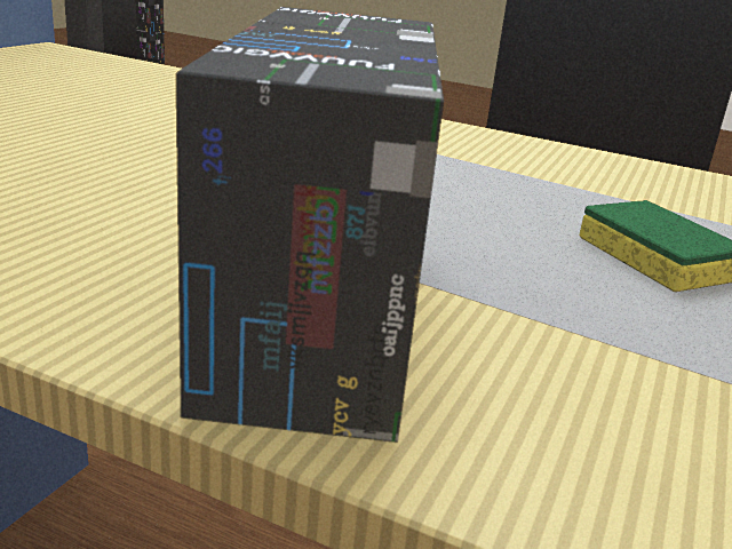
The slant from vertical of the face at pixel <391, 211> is 0°.
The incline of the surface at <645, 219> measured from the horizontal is 0°.
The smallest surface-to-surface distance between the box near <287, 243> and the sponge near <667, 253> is 13.5 centimetres.
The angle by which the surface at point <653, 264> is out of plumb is 0°.
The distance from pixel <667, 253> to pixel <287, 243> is 30.0 centimetres.
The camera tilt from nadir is 65°.
